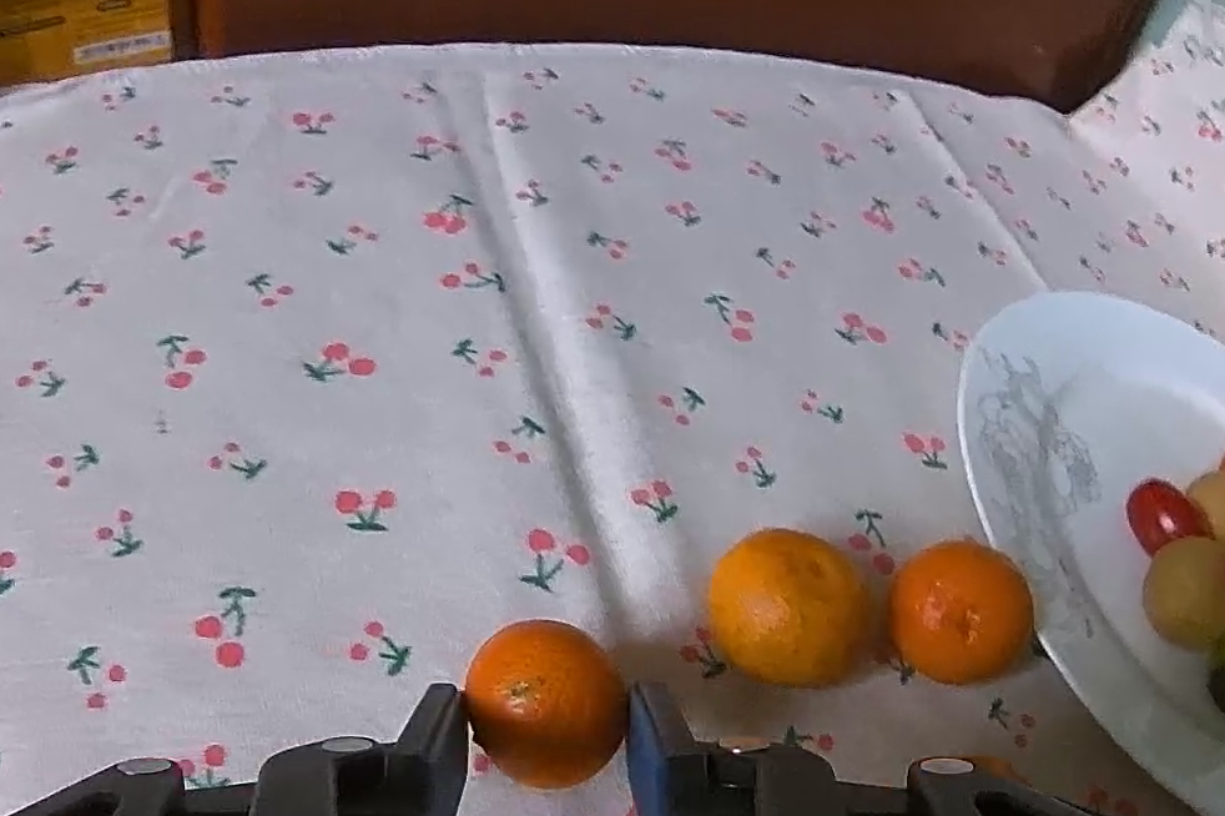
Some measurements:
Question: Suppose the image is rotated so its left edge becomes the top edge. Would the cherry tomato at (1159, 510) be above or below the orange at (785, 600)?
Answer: below

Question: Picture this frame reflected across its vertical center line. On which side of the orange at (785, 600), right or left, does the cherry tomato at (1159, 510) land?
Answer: left

